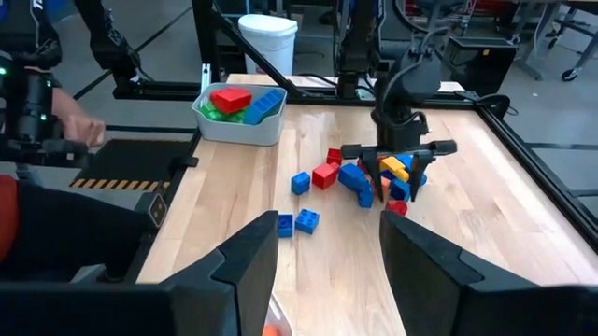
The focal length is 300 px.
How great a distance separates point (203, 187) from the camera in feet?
1.91

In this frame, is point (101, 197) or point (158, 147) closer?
point (101, 197)

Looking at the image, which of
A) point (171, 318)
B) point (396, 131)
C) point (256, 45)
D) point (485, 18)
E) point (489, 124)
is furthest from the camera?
point (485, 18)

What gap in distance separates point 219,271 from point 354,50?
744mm

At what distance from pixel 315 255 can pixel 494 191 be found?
1.266ft

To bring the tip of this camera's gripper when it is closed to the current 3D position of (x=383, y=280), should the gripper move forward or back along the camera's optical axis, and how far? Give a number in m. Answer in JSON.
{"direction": "forward", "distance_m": 0.333}

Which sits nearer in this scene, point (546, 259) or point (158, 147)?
point (546, 259)

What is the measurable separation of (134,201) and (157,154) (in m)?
0.42

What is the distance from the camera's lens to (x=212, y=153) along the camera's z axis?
0.66 m

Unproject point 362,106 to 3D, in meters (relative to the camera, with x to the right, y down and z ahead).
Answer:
(0.170, -0.171, 0.834)

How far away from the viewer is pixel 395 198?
0.57 meters

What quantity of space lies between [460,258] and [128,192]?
6.308 feet

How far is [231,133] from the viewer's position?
2.188 feet

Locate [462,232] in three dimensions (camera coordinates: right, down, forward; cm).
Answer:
(27.6, 10.9, 51.2)

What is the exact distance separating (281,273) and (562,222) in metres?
0.50

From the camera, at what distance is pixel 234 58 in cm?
253.8

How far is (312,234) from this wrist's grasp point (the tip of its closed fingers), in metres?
0.40

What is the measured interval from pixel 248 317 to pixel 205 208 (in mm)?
496

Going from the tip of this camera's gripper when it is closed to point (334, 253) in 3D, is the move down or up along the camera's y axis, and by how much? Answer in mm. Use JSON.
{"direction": "down", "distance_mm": 114}

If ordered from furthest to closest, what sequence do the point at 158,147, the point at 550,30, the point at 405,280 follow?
1. the point at 550,30
2. the point at 158,147
3. the point at 405,280

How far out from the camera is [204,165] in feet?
2.06

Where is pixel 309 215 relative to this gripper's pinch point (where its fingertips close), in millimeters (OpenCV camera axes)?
(5, 58, 397)

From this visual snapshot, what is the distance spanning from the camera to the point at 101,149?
2000mm

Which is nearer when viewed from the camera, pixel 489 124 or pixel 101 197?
pixel 489 124

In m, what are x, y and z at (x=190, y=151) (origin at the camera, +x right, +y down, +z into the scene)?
(-0.240, -0.038, 0.661)

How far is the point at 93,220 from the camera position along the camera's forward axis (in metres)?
0.77

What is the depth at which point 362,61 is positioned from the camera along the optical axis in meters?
0.75
